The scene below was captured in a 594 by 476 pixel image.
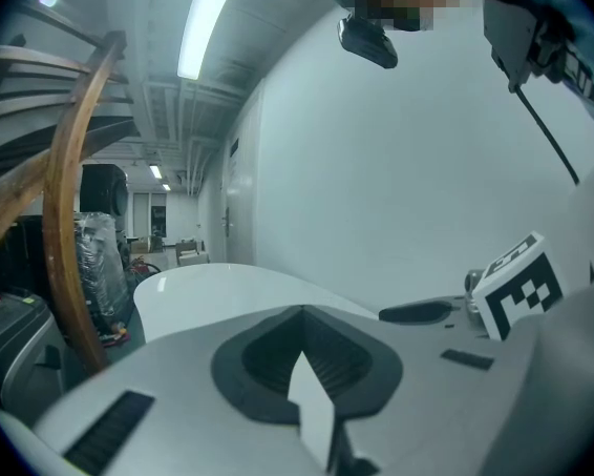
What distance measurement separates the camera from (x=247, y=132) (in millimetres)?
1049

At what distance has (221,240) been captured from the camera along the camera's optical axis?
1.843 metres

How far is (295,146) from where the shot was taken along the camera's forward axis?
60.0cm

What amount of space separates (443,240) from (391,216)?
0.124 metres

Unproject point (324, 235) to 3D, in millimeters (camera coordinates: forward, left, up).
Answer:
(511, -91, 7)

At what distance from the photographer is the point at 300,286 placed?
0.538 meters

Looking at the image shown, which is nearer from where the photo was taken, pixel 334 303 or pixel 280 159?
pixel 334 303

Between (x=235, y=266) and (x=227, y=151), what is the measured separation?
1.442 m

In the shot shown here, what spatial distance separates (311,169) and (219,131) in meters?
2.022

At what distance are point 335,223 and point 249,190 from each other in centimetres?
75.9

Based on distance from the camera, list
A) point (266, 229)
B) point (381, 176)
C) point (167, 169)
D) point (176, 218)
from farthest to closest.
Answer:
point (176, 218) → point (167, 169) → point (266, 229) → point (381, 176)

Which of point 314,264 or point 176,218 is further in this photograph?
point 176,218

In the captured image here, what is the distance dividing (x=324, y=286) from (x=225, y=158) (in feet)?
5.927

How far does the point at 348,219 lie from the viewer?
1.418 feet

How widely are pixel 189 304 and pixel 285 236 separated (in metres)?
0.446

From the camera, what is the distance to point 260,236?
89.9cm

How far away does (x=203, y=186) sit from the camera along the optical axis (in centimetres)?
319.1

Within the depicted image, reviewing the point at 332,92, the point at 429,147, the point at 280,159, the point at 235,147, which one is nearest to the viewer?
the point at 429,147

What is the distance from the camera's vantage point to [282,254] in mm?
722

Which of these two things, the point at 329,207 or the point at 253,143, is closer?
the point at 329,207

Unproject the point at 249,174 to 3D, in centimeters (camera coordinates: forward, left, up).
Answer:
(101.6, 33.1, 43.4)

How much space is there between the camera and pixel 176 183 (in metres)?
2.961

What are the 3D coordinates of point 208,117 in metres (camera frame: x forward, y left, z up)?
(1.465, 1.084, 1.454)
